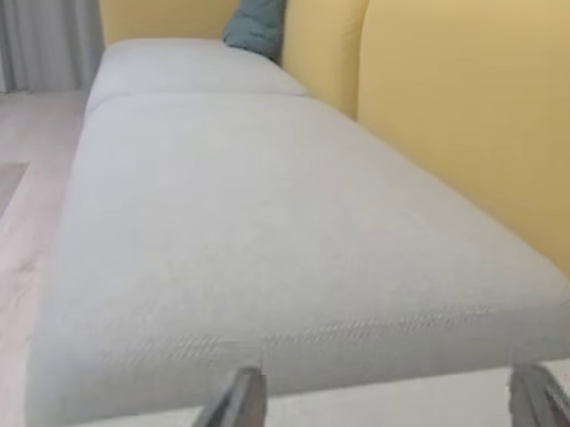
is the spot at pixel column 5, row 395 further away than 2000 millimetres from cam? no
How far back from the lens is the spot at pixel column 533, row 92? The camera's distance to the spot at pixel column 533, row 92 comes out to 817 millimetres.
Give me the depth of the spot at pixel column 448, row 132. Measured from the camera, the spot at pixel column 448, row 132 is 1065 millimetres away.
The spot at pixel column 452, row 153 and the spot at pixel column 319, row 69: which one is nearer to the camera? Checking the spot at pixel column 452, row 153 against the spot at pixel column 319, row 69, the one with less depth is the spot at pixel column 452, row 153.
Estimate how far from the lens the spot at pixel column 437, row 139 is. Measured from the camera, the spot at pixel column 437, row 139 is 1106 millimetres away.
